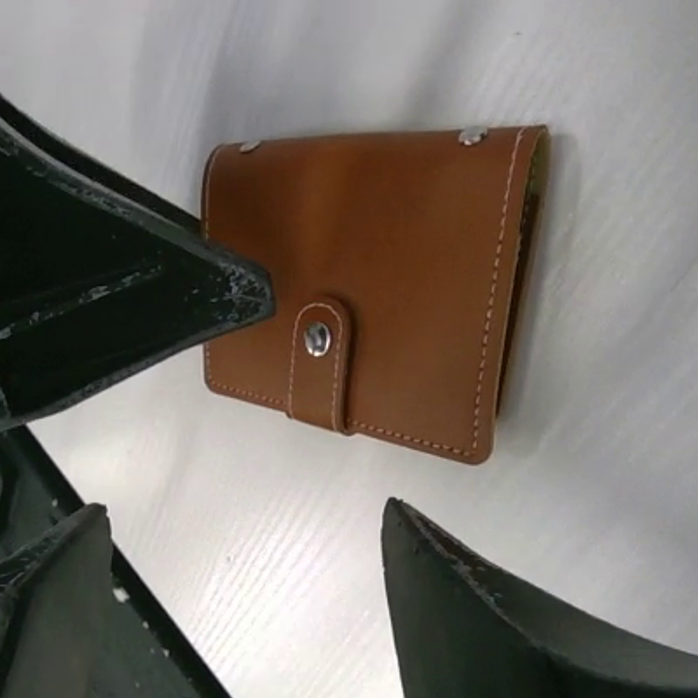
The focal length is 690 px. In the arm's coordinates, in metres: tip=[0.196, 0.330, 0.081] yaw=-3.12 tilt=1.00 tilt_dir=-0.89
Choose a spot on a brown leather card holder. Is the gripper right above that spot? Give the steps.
Brown leather card holder: pixel (391, 239)
Going straight down, the gripper lands at: (414, 470)
Offset right in the picture: about 0.000 m
Offset up in the picture: about 0.063 m
Picture right, in the arm's axes = (cos(yaw), sin(yaw)) = (cos(-3.12), sin(-3.12)) = (-1.000, -0.022)
Picture up, in the arm's axes = (-sin(yaw), cos(yaw)) = (0.022, -1.000)
Move = offset right * picture right + offset up * picture up = 0.000 * (-1.000, -0.022) + 0.063 * (0.022, -1.000) = (0.001, -0.063) m
Goal = tip + move = (0.196, 0.330) + (0.001, -0.063) = (0.197, 0.267) m
Length of the move = sqrt(0.001^2 + (-0.063)^2) = 0.063 m
Lined up (within 0.02 m)? 0.063 >= 0.02, so no
